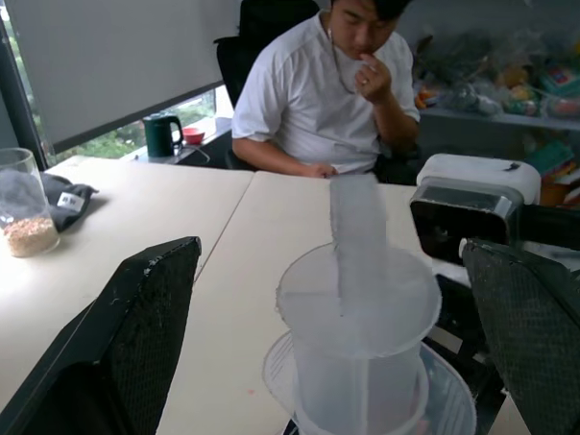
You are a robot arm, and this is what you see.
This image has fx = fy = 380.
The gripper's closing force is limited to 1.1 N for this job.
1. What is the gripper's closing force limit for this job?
The closing force limit is 1.1 N.
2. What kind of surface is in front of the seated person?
It is a pale, smooth tabletop with a seam running across it.
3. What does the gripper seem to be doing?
It seems to be reaching for or handling the translucent plastic cup between its jaws.
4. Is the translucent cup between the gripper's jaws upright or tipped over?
It is upright.
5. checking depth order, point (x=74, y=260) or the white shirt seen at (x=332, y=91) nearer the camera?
point (x=74, y=260)
